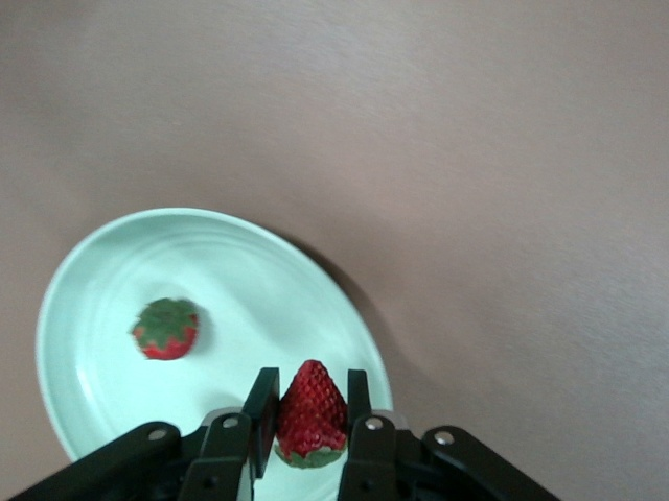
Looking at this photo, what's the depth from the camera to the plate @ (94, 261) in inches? around 8.4 inches
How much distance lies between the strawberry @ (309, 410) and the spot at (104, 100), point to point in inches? around 7.5 inches
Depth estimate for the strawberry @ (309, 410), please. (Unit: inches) around 5.6 inches
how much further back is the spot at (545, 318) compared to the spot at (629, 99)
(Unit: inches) around 1.0 inches
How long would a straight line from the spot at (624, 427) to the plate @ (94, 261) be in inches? around 10.9 inches
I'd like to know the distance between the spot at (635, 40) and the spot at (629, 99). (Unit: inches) around 0.9 inches
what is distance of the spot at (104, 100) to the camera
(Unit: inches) around 8.4 inches
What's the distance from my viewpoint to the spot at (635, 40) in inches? around 6.2 inches
